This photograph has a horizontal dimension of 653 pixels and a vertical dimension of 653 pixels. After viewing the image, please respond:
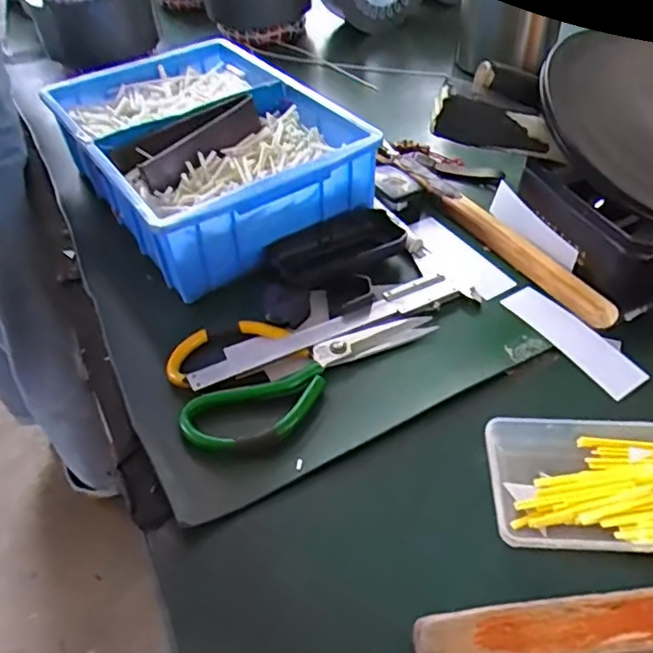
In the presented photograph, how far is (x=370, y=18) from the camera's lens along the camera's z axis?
864 mm

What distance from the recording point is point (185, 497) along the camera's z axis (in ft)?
1.153

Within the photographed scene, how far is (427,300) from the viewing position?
459 millimetres

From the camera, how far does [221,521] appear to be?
0.347m

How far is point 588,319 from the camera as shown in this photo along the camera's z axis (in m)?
0.434

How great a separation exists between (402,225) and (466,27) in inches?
15.43

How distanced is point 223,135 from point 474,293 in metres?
0.258

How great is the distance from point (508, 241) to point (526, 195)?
50 millimetres

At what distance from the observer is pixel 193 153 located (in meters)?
0.503

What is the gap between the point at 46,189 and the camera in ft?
1.978

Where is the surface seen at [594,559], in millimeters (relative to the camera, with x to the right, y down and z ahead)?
(148, 129, 327)

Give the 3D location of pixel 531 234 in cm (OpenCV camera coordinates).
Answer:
(17.0, -7.7, 49.0)

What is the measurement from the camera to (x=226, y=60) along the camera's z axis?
2.167 feet

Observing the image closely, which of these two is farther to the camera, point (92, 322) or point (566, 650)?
point (92, 322)

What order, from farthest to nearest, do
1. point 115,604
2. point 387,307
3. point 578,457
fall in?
point 115,604, point 387,307, point 578,457

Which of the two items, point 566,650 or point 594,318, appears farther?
point 594,318

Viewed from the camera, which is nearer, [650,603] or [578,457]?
[650,603]

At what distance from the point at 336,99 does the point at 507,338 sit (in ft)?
2.037

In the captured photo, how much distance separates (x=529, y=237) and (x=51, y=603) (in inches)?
39.80

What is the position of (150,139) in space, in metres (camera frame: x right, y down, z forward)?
(-0.158, -0.168, 0.530)

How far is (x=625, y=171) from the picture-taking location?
43.0cm

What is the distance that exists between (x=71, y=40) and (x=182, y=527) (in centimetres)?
71.6

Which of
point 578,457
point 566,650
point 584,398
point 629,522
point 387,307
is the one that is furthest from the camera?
point 387,307
